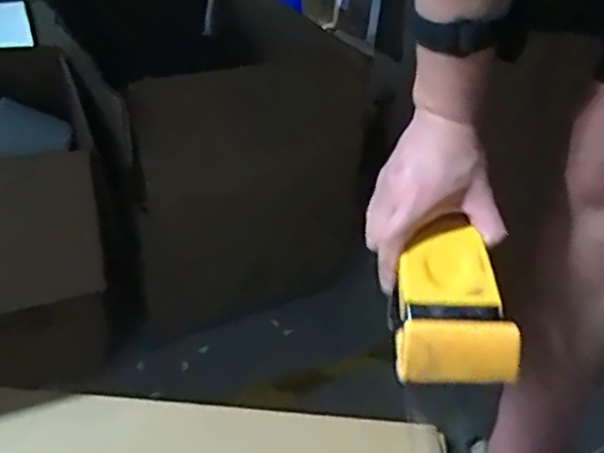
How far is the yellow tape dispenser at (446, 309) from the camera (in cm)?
45.9
